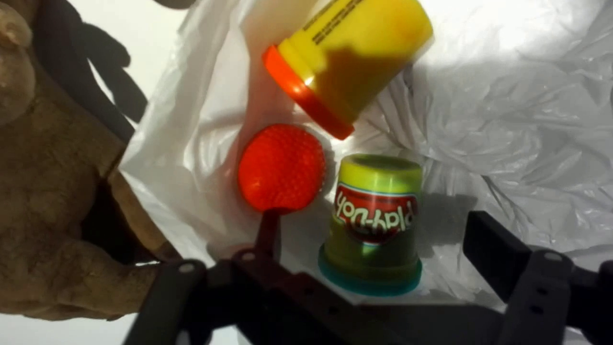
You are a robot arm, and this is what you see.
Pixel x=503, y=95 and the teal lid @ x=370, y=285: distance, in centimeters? 10.3cm.
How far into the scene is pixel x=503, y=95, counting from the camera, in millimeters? 155mm.
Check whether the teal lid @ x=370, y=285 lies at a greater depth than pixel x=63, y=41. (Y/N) N.
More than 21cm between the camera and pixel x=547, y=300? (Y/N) N.
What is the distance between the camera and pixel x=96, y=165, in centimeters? 17.8cm.
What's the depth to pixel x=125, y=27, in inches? 7.5in.
